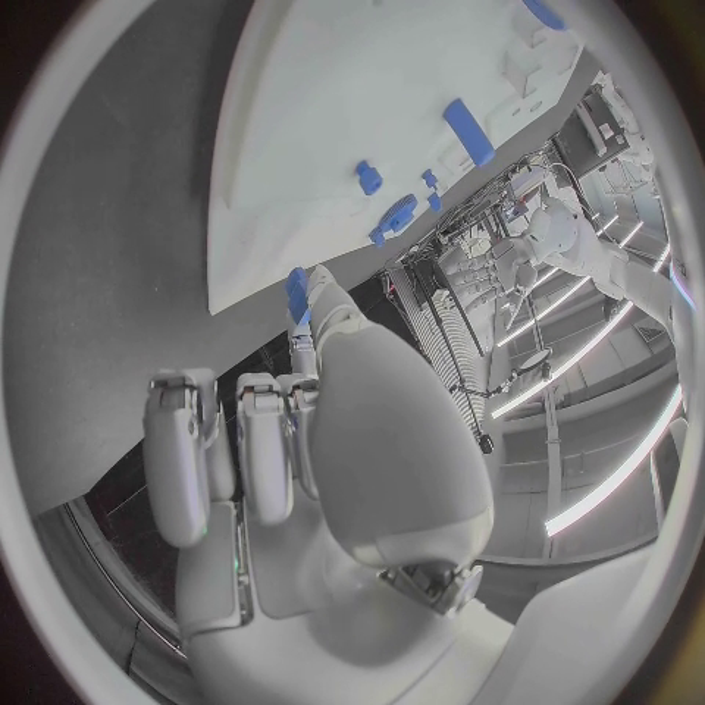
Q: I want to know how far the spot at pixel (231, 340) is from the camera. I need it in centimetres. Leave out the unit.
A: 27.1
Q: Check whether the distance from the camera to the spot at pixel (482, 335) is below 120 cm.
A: yep
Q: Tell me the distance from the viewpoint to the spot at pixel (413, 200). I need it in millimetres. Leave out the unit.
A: 227
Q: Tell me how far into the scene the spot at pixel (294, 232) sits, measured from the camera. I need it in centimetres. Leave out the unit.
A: 14.8
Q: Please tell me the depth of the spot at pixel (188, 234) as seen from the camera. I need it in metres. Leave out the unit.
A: 0.079
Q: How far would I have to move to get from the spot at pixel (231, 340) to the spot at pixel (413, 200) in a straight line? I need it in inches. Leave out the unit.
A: 12.1
